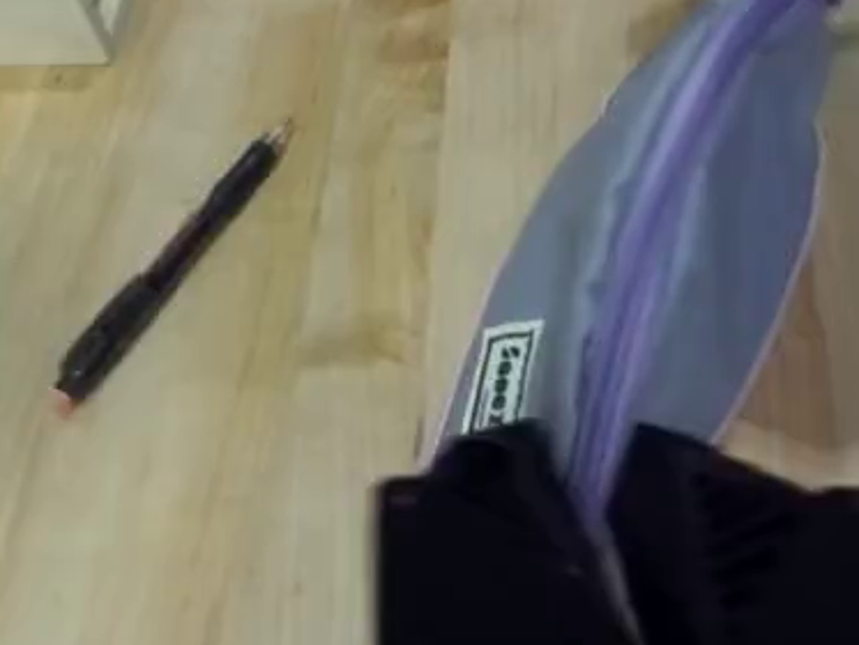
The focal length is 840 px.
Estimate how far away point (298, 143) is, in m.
0.349
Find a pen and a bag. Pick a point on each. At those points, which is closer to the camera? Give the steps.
Pen: pixel (171, 268), depth ≈ 32.1 cm
Bag: pixel (655, 256), depth ≈ 19.2 cm
Comparison: 19.2 < 32.1
Answer: bag
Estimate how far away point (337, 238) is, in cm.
32.6
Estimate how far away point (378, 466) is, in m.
0.282
